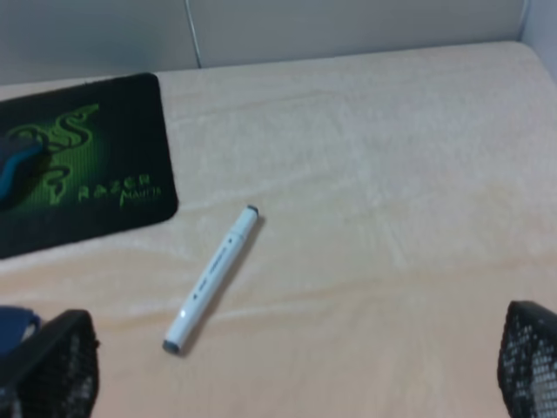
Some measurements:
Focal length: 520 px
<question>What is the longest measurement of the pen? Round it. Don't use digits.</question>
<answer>fifteen centimetres</answer>
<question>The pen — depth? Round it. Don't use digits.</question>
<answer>forty-two centimetres</answer>
